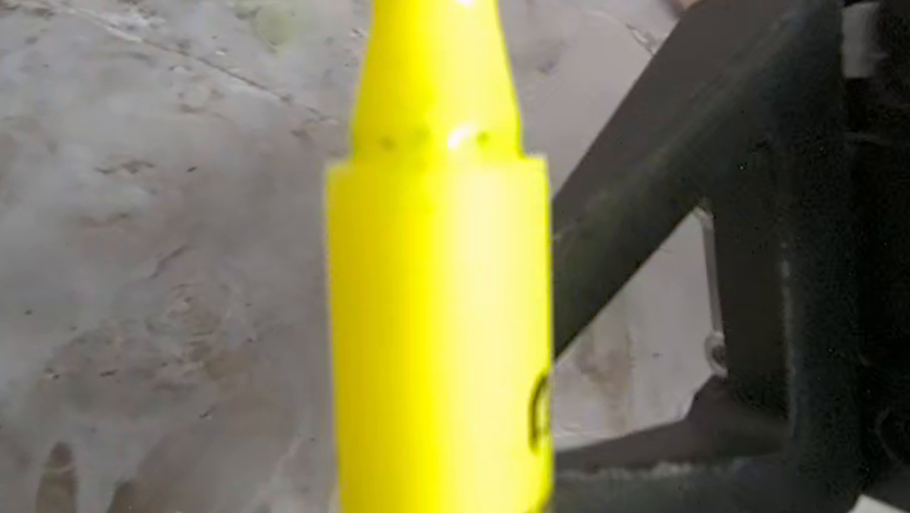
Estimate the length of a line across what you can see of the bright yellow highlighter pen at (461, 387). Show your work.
True span ≈ 1.4 cm
Opposite edges: (335, 390), (546, 386)
Apparent span = sqrt((546 - 335)^2 + (390 - 386)^2) = 211 px
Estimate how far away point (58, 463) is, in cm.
21.6
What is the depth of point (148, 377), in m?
0.238
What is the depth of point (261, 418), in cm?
24.8
